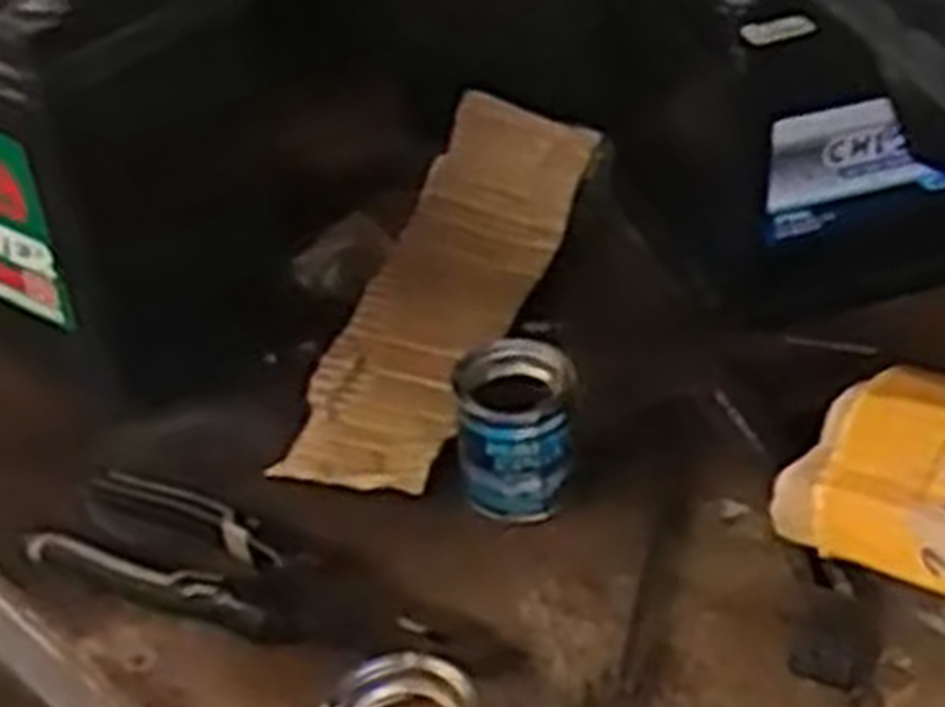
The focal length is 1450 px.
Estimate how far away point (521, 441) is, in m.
0.623
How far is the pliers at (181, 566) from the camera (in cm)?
61.7
